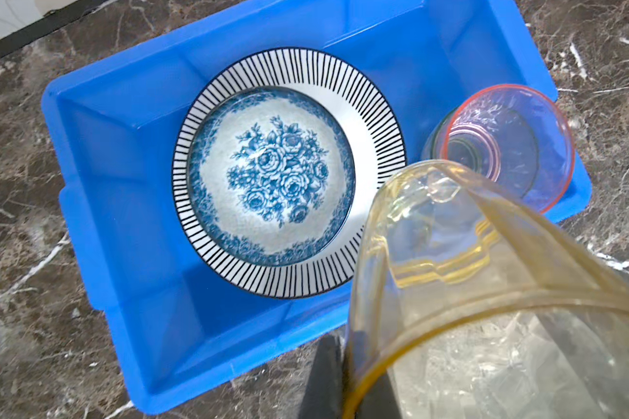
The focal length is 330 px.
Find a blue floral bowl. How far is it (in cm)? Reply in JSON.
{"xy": [270, 162], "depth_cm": 26.9}
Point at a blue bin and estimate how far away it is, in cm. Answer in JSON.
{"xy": [407, 9], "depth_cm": 35.5}
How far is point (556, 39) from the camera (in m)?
0.361
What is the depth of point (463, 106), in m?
0.213
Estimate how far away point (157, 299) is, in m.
0.276
